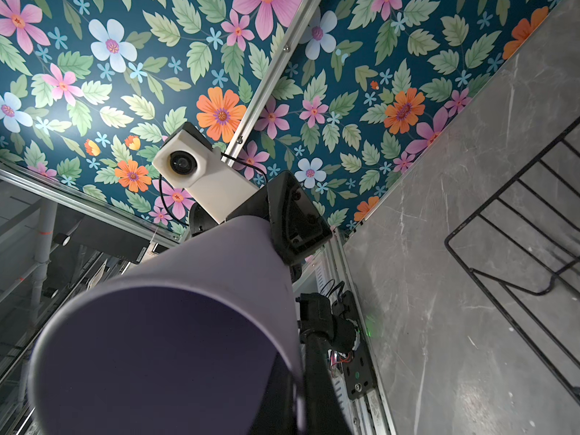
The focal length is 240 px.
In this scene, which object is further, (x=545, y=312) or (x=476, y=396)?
(x=476, y=396)

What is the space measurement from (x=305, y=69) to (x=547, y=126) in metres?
0.43

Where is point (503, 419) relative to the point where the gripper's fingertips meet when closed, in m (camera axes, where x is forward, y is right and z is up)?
(0.194, 0.250, -0.174)

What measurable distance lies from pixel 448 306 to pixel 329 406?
1.372 ft

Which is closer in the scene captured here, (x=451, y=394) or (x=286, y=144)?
(x=451, y=394)

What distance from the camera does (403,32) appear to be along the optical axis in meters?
0.49

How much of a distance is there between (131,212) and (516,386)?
88.3 centimetres

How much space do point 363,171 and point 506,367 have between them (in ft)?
1.52

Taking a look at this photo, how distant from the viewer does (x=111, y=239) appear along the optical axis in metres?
0.83

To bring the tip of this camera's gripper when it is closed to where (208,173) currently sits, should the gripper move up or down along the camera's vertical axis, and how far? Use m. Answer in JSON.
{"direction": "up", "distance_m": 0.085}

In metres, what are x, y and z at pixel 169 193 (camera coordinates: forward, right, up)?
(0.689, -0.339, 0.066)

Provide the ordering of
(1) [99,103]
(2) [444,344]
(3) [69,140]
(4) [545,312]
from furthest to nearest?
(3) [69,140] > (1) [99,103] > (2) [444,344] > (4) [545,312]

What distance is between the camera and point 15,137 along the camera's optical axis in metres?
0.60

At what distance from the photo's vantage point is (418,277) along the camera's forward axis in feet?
1.50

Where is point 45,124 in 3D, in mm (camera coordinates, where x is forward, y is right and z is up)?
(587, -589, 208)

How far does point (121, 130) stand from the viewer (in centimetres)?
59.5

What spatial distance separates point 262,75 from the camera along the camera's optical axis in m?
0.53

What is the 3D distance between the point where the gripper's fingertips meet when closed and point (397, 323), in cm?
43.5

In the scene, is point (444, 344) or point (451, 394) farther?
point (444, 344)

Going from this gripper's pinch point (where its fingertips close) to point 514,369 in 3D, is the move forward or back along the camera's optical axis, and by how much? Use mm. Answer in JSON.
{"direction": "forward", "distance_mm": 201}

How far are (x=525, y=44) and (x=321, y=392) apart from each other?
68.8cm

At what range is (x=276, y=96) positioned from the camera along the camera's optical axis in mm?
555

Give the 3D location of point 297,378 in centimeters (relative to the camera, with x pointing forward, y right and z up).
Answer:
(7.3, 0.2, -4.4)

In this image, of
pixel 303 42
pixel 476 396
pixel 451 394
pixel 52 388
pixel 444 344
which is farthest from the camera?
pixel 303 42

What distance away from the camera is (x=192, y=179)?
0.681 ft

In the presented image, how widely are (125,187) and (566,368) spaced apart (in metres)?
0.89

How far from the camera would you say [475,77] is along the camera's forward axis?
532 millimetres
